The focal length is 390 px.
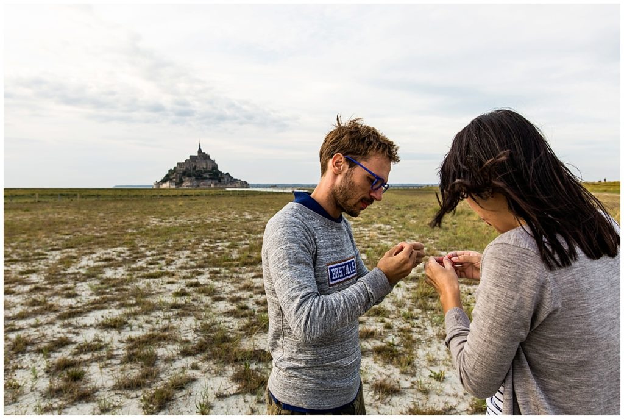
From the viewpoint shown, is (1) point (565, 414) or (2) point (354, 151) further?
(2) point (354, 151)

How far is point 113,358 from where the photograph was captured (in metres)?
4.64

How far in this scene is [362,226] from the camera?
1822cm

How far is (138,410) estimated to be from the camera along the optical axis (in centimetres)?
369

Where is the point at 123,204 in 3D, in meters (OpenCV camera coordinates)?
(-17.84, -0.46, 36.94)

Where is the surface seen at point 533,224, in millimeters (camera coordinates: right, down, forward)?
(634, 44, 1117)

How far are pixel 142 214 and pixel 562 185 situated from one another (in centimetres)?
2735

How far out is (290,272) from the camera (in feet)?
5.15

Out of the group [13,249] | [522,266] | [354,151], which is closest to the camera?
[522,266]

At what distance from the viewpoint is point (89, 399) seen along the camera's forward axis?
12.5 ft

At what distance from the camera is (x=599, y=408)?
1206mm

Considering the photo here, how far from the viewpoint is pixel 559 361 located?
3.73 ft

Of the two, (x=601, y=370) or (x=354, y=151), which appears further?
(x=354, y=151)

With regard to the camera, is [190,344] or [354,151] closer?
[354,151]

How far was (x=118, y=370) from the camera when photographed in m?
4.35

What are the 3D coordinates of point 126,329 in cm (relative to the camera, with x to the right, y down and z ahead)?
(-264, 170, 556)

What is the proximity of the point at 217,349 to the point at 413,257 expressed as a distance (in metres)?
3.79

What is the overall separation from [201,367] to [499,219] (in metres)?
4.09

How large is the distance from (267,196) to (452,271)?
6686 cm

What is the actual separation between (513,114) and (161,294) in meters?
7.15

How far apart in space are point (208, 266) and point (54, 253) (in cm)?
531

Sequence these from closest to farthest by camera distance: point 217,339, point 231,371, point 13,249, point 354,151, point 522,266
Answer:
point 522,266 < point 354,151 < point 231,371 < point 217,339 < point 13,249

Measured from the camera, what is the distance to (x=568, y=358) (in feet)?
3.71
